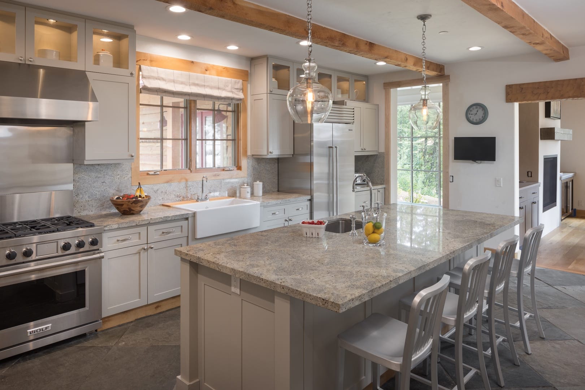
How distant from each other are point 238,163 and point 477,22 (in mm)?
2983

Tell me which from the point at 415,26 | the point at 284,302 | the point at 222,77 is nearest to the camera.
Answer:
the point at 284,302

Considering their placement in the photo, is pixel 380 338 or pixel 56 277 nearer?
pixel 380 338

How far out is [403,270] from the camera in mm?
2211

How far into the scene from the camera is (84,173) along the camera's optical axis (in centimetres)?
385

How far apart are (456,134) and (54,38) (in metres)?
4.81

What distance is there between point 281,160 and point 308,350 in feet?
12.2

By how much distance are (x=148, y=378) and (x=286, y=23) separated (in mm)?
2891

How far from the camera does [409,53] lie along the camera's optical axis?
5.04m

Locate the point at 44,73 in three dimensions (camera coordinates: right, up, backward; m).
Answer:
(-1.92, 0.94, -3.27)

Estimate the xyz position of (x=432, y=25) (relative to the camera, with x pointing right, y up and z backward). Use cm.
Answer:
(129, 155, -388)

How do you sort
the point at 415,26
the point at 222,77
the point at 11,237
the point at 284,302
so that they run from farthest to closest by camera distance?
the point at 222,77
the point at 415,26
the point at 11,237
the point at 284,302

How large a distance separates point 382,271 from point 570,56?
426 cm

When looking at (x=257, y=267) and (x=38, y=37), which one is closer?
(x=257, y=267)

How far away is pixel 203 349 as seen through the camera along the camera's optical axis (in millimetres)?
2582

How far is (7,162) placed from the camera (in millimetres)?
3396

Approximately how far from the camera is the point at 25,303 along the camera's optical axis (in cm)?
303

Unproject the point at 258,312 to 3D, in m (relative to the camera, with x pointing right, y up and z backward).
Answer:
(-0.18, -0.61, -2.18)

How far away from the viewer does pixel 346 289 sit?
1.92 metres

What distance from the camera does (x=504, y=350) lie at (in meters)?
3.24

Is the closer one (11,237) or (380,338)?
(380,338)

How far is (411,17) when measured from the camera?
361 cm

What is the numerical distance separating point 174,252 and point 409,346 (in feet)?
4.75
